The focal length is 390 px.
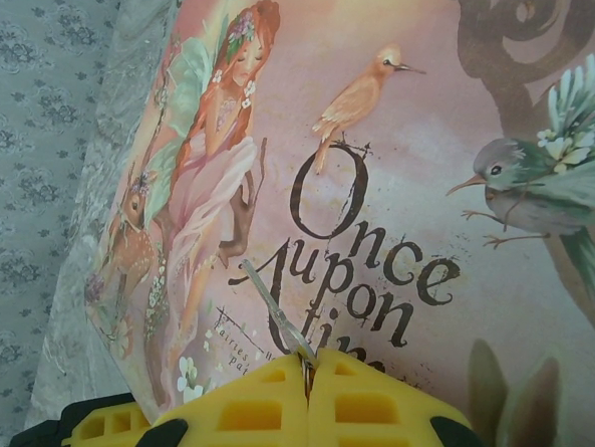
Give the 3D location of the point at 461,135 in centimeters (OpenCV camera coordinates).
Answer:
(3.7, -2.0, 8.8)

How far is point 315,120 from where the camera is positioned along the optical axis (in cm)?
12.0

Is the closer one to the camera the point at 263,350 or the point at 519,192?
the point at 519,192

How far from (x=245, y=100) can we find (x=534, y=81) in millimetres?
95

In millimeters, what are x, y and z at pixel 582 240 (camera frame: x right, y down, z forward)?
(50, 3, 67)

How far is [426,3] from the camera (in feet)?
0.323

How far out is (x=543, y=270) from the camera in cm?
7.1

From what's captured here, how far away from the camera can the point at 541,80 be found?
77 mm

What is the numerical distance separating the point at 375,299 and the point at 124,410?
0.522 feet

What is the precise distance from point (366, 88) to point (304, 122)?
0.023 metres

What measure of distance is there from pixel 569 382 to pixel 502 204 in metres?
0.034

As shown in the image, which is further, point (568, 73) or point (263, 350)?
point (263, 350)

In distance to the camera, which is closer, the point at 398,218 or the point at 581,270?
the point at 581,270

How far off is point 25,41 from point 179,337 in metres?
0.561

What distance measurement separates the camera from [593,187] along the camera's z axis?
6.6 centimetres

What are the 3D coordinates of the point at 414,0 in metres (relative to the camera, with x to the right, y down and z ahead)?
(0.031, -0.058, 0.101)

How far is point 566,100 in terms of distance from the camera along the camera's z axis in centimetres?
7.2

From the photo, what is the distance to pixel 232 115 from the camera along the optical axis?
0.484 feet

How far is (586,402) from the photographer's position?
63mm

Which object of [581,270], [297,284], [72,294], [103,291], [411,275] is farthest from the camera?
[72,294]

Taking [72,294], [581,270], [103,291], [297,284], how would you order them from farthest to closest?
[72,294] → [103,291] → [297,284] → [581,270]

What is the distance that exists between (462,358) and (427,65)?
2.72 inches

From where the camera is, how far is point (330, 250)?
0.108m
